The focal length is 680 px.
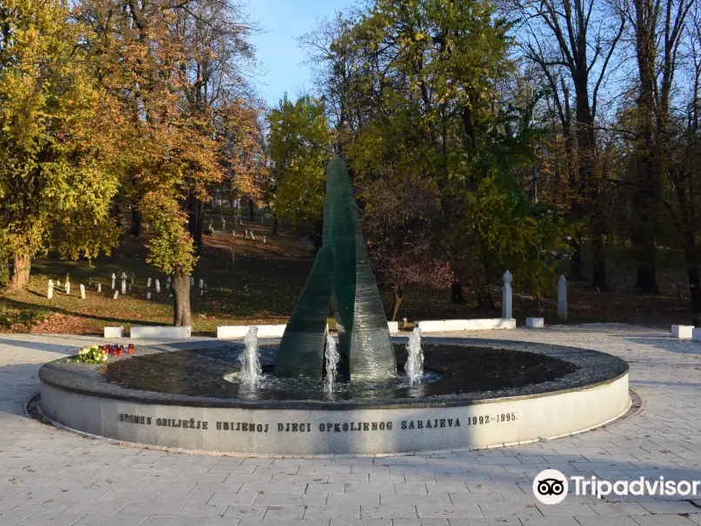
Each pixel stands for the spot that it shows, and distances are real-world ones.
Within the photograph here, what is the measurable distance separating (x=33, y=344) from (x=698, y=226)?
2389 cm

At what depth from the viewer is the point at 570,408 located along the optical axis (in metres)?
9.20

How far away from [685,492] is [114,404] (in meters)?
6.66

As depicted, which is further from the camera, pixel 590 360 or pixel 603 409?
pixel 590 360

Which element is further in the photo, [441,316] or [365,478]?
[441,316]

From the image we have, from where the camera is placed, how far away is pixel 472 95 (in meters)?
26.8

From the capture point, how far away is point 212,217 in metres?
55.3

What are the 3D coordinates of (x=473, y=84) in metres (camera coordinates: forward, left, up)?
(25.34, -4.56, 6.61)

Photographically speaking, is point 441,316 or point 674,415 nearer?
point 674,415

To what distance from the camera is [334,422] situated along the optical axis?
8.05m

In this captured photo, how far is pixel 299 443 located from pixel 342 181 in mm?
5015

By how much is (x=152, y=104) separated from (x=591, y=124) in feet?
68.9

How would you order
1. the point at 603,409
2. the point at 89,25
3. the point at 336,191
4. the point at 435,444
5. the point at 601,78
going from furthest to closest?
1. the point at 601,78
2. the point at 89,25
3. the point at 336,191
4. the point at 603,409
5. the point at 435,444

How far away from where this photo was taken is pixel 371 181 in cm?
2707

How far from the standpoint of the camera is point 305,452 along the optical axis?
26.4 feet

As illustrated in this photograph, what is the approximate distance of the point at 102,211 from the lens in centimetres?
2256

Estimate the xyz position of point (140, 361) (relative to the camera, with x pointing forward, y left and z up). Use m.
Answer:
(13.47, 4.18, -1.96)

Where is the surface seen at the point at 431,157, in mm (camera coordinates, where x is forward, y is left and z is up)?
(26654, -3162, 4123)

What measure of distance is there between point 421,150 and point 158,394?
2012 cm

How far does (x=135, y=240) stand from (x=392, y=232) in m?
23.3

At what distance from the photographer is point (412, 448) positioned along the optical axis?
320 inches

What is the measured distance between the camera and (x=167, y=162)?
20.7 meters

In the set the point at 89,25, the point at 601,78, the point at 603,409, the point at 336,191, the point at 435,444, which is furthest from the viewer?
the point at 601,78
